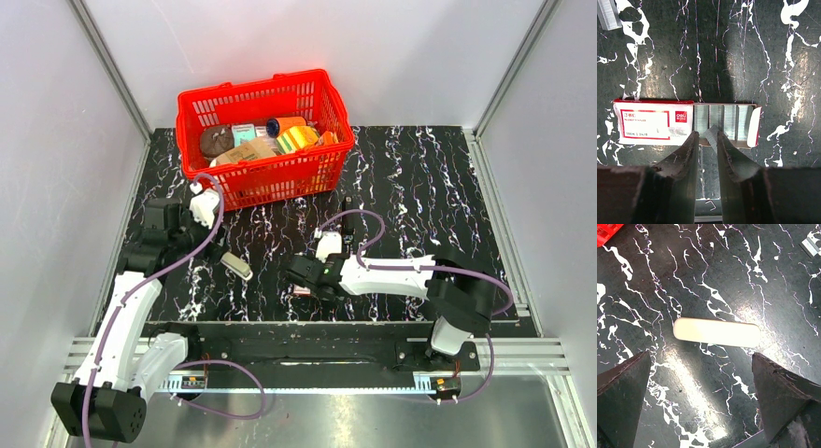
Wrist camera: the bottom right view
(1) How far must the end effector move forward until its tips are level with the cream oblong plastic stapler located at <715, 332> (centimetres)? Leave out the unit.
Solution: 8.3
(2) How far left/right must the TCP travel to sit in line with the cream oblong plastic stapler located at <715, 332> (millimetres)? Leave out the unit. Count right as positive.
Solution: 17
